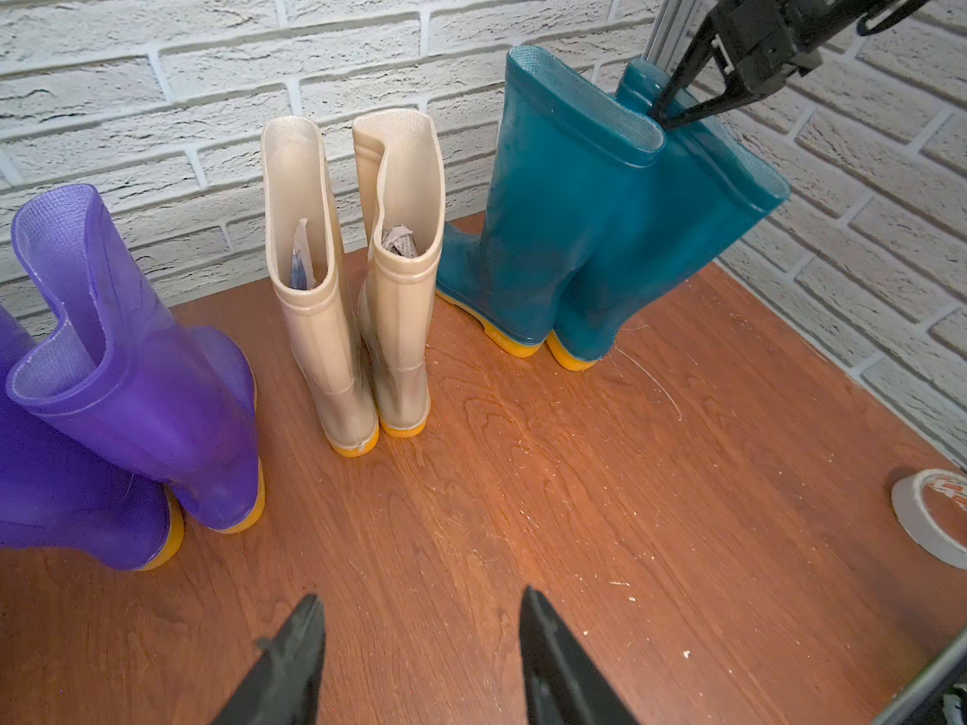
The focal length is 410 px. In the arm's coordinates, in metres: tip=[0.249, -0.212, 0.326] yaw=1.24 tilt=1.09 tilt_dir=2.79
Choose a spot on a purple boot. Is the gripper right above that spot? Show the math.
Purple boot: at (141, 386)
Where the gripper would land: (412, 662)
Error right in the image ~ -0.142 m
Error up in the image ~ 0.101 m
Image right, in the arm's axes = (cos(yaw), sin(yaw)) = (cos(1.24), sin(1.24)) = (0.325, 0.946)
Image up, in the arm's axes = (-sin(yaw), cos(yaw)) = (-0.946, 0.325)
Move = error right * image right + error up * image up = -0.142 * (0.325, 0.946) + 0.101 * (-0.946, 0.325) = (-0.142, -0.102) m
Target = tip + move = (0.249, -0.212) + (-0.142, -0.102) = (0.107, -0.314) m
Length of the move = sqrt((-0.142)**2 + (-0.102)**2) = 0.175 m
Lined up (within 0.02 m)? 0.175 >= 0.02, so no
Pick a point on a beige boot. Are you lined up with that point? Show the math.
Beige boot: at (298, 197)
Where the gripper would land: (412, 662)
Error right in the image ~ -0.095 m
Error up in the image ~ 0.271 m
Image right, in the arm's axes = (cos(yaw), sin(yaw)) = (cos(1.24), sin(1.24)) = (0.325, 0.946)
Image up, in the arm's axes = (-sin(yaw), cos(yaw)) = (-0.946, 0.325)
Move = error right * image right + error up * image up = -0.095 * (0.325, 0.946) + 0.271 * (-0.946, 0.325) = (-0.287, -0.002) m
Target = tip + move = (0.249, -0.212) + (-0.287, -0.002) = (-0.038, -0.214) m
Length of the move = sqrt((-0.287)**2 + (-0.002)**2) = 0.287 m
Lined up (within 0.02 m)? 0.287 >= 0.02, so no
